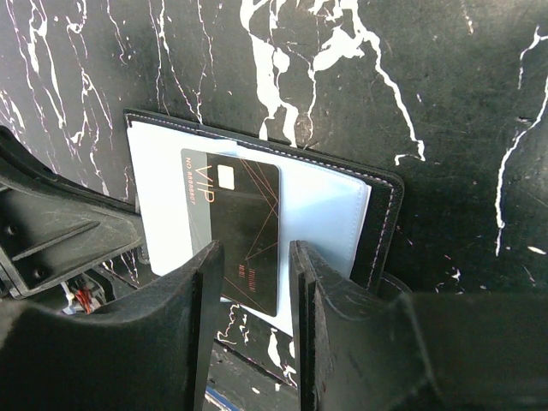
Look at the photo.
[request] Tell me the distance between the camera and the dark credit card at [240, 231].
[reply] The dark credit card at [240, 231] sits about 165mm away.
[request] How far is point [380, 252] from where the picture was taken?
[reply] 129mm from the camera.
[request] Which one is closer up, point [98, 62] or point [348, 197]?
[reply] Point [348, 197], I think.
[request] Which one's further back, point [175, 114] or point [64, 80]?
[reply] Point [64, 80] is further away.
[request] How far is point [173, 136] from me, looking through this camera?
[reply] The camera is 167mm from point [173, 136].
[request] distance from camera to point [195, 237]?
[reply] 185mm from the camera.
